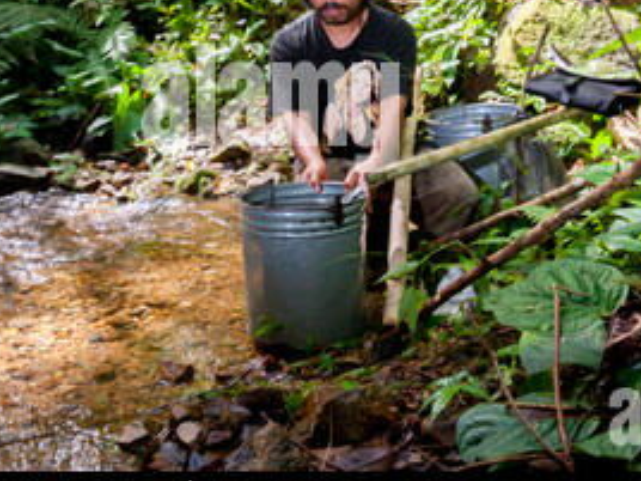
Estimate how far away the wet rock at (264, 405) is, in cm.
193.9
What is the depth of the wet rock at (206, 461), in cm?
174.2
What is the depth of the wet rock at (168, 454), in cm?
181.1
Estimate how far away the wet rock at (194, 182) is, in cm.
471.1
